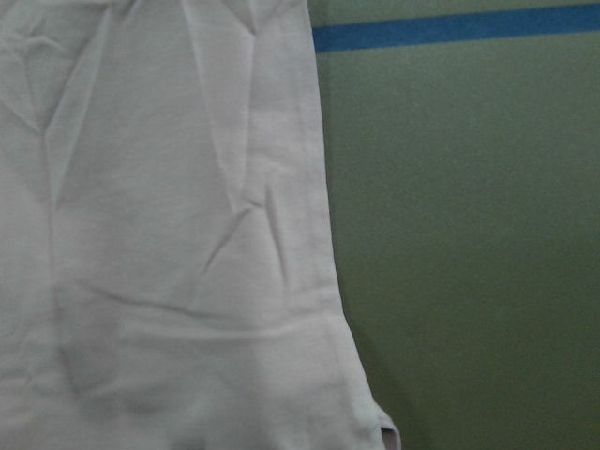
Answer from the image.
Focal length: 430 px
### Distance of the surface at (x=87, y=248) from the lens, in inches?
Roughly 6.5 inches

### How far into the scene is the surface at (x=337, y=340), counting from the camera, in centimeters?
Roughly 15.7 centimeters

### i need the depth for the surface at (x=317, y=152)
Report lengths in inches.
Roughly 6.3 inches

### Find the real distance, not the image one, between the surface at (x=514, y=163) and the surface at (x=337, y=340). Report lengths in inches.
Roughly 3.5 inches

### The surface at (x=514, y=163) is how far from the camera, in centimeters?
Roughly 15.5 centimeters

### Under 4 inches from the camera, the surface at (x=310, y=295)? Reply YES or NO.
NO

